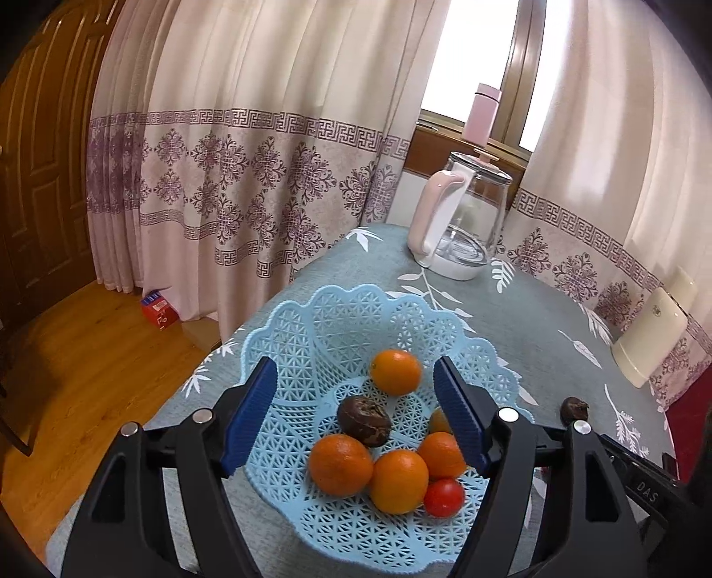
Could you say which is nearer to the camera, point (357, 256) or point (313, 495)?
point (313, 495)

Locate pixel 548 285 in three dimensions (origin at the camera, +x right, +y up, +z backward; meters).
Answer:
(0.441, 0.014, -0.505)

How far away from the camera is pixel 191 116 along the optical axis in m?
0.607

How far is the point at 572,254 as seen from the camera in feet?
1.643

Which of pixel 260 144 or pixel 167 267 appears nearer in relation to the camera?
pixel 260 144

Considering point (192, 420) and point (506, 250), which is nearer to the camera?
point (192, 420)

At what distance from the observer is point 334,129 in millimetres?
536

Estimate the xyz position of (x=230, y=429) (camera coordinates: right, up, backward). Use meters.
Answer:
(-0.036, -0.041, -0.068)

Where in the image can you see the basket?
(338, 320)

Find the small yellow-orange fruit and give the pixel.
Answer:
(438, 421)

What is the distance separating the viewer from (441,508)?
0.120 metres

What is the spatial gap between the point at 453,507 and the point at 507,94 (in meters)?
0.859

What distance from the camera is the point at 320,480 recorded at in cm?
12.6

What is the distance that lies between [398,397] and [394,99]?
0.582 metres

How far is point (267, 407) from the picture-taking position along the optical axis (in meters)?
0.097

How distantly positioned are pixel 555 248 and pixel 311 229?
1.989 feet

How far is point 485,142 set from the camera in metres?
0.523

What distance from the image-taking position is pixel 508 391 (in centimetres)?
19.3

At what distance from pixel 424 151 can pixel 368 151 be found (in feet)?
0.446
